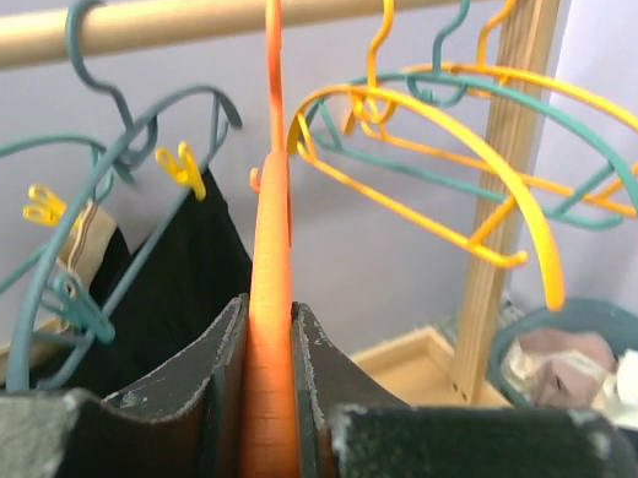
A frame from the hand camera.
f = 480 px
Measured from the camera, pixel (177,123) is 500mm away.
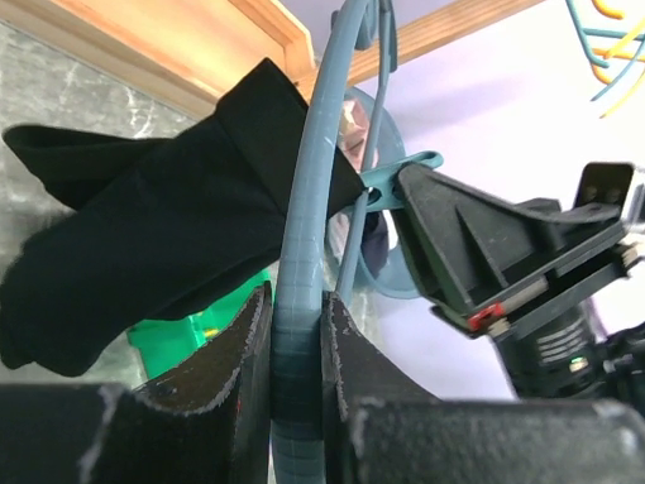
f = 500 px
Measured from the camera, pixel (199,254) is 267mm away.
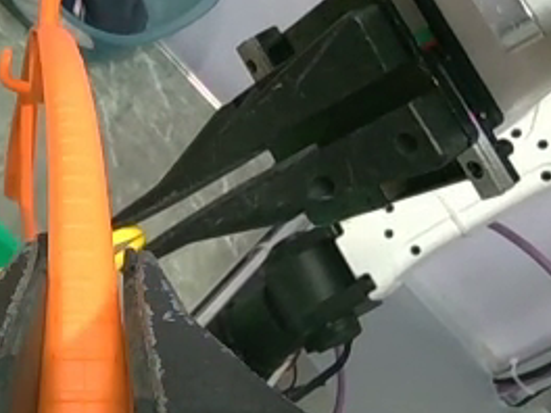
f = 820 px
Measured from the camera, pixel (445,132) is 246mm away.
